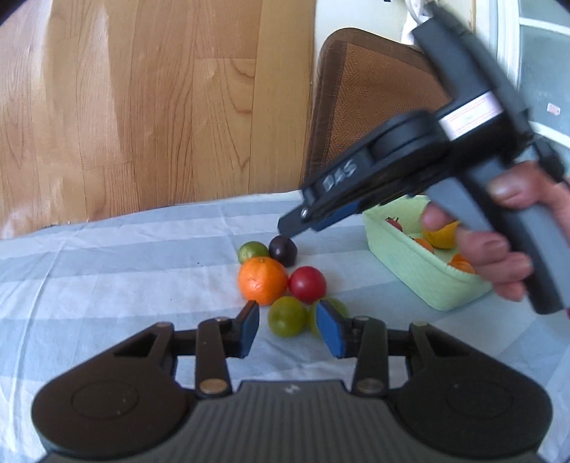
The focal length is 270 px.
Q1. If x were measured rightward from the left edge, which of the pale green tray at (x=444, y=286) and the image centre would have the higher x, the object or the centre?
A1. the object

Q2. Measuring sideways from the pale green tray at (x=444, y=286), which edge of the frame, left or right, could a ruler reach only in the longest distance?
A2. left

